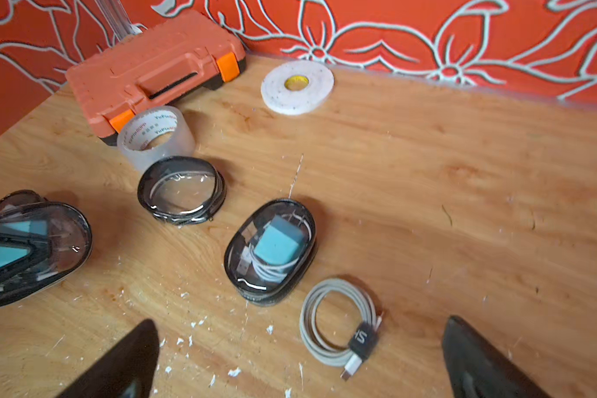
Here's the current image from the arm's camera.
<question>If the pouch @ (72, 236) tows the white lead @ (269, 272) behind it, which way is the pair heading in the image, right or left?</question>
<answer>Left.</answer>
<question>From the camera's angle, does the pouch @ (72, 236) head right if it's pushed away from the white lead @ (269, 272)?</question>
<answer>No.</answer>
